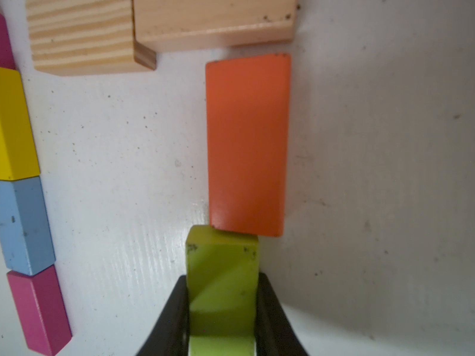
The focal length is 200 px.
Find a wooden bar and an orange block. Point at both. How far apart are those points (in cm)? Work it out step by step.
Wooden bar: pixel (213, 22), depth ≈ 7.2 cm
Orange block: pixel (247, 145), depth ≈ 7.6 cm
Offset in the image plane ≈ 4.3 cm
Depth offset = 7.6 - 7.2 = 0.4 cm
Total distance = √(offset in the image plane² + depth offset²) = √(4.3² + 0.4²) = 4.3 cm
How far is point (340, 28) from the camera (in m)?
0.072
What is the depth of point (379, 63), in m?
0.071
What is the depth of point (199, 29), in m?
0.074
